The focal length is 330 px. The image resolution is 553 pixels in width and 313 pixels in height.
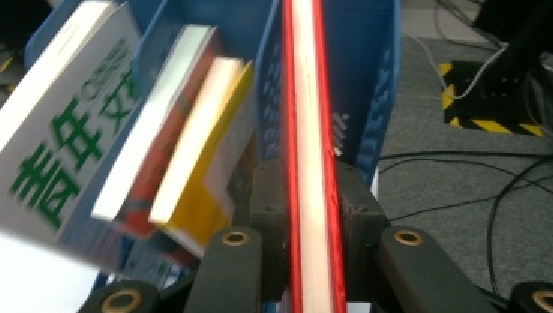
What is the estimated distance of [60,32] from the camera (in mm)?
246

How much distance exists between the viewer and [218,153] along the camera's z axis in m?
0.255

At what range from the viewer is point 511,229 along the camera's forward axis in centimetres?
104.4

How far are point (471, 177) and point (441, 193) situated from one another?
130 mm

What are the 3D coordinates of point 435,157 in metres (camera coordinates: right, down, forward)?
(0.576, 0.006, 1.187)

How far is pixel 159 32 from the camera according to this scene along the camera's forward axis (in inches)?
9.26

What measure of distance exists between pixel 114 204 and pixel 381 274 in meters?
0.167

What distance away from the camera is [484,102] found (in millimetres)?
1288

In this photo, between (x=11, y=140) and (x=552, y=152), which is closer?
(x=11, y=140)

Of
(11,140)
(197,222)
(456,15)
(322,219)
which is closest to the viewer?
(322,219)

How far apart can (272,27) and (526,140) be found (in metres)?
1.344

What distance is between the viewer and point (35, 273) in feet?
1.377

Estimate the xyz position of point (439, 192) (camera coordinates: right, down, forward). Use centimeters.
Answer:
(56.1, 12.4, 112.1)

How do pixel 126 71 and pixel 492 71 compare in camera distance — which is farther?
pixel 492 71

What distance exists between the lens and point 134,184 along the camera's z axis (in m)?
0.198

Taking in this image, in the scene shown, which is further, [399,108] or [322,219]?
[399,108]

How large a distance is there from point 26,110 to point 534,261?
4.205 feet

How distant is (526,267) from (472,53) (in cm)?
91.0

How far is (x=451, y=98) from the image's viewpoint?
131.1 centimetres

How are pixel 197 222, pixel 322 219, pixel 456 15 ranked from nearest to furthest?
1. pixel 322 219
2. pixel 197 222
3. pixel 456 15

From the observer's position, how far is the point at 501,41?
1.310 m

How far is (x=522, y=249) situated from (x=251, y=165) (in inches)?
42.47

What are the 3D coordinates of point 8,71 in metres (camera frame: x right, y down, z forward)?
(-1.251, -0.398, 1.500)
